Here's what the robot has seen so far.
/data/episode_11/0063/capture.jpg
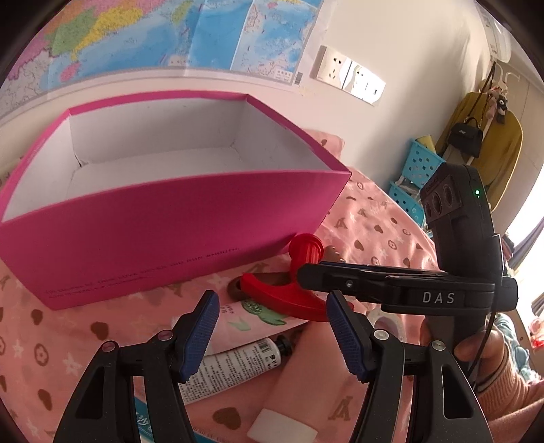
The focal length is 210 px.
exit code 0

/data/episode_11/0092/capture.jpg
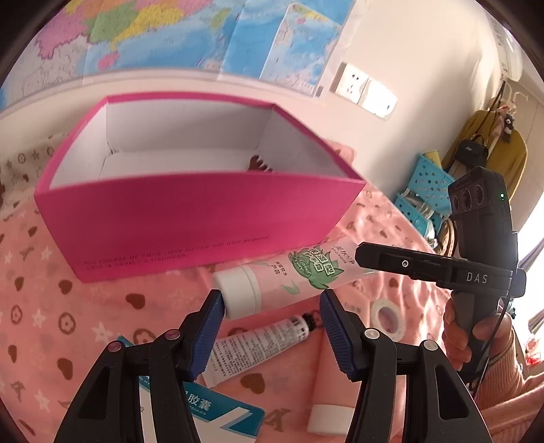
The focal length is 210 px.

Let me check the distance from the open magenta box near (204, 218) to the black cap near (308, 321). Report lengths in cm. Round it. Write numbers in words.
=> twelve centimetres
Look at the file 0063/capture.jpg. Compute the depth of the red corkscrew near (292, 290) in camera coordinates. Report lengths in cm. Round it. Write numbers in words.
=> fifteen centimetres
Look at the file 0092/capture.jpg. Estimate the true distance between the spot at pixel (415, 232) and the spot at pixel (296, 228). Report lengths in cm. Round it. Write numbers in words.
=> thirty-five centimetres
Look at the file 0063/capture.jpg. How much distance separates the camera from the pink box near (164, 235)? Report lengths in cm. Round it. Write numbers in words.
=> twelve centimetres
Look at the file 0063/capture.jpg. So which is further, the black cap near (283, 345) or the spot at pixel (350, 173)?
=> the spot at pixel (350, 173)
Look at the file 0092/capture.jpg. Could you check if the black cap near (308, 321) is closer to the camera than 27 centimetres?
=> yes
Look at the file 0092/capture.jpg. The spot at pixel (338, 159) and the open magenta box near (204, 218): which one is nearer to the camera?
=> the open magenta box near (204, 218)
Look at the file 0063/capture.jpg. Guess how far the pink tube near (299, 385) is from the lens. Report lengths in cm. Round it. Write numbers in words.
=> thirteen centimetres
